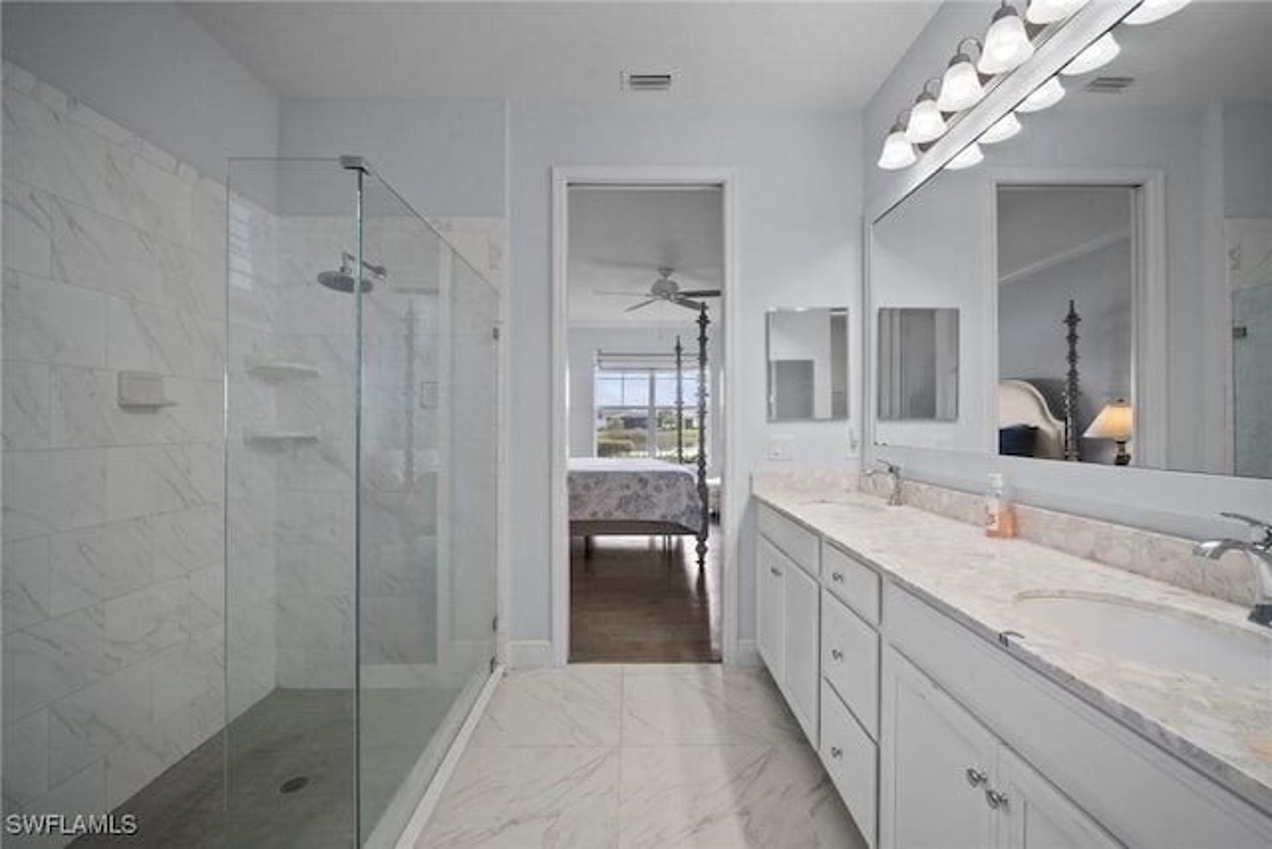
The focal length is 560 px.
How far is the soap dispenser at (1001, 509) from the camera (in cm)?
157.9
